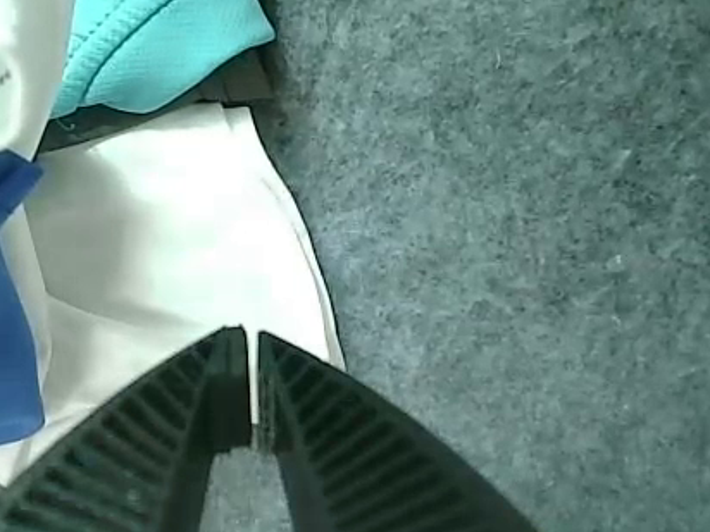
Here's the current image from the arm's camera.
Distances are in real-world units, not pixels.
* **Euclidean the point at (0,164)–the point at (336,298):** 12.3 cm
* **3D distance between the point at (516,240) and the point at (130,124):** 11.8 cm
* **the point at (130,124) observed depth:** 21.3 cm
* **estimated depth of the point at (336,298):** 24.0 cm
